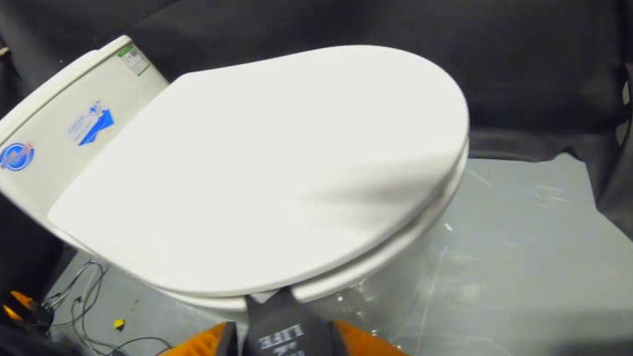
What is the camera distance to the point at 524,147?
0.691 metres

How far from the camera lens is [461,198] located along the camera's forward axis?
0.679 metres

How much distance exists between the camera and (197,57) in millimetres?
696

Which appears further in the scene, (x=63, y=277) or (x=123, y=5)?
(x=63, y=277)

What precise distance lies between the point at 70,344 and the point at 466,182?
1398 mm

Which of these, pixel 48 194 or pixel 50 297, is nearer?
pixel 48 194

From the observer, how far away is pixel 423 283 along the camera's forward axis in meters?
0.562

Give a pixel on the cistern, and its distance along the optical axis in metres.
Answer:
(68, 128), 0.333 metres

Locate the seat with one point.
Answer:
(384, 258)

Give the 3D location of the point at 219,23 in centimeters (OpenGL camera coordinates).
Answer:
(-21.0, 42.3, -60.6)

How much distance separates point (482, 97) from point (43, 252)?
1677 millimetres

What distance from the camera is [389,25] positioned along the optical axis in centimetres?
54.6

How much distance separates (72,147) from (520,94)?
34.99 inches

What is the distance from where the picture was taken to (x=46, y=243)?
89.5 cm

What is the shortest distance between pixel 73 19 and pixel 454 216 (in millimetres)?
1265

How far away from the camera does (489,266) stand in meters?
0.539

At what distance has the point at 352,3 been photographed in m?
0.520

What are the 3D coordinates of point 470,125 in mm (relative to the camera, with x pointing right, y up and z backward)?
(404, 165, -715)
